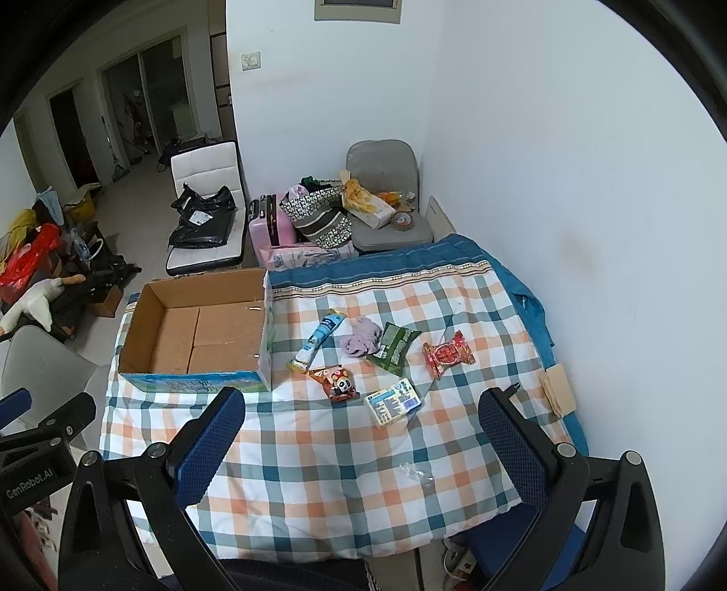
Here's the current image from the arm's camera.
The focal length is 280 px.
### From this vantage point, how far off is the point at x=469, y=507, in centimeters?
39.3

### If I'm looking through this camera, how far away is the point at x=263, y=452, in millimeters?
441

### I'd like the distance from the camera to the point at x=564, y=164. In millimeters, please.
493

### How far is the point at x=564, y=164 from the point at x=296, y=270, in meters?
0.758

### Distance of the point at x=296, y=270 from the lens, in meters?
0.710

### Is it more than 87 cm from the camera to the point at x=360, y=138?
yes

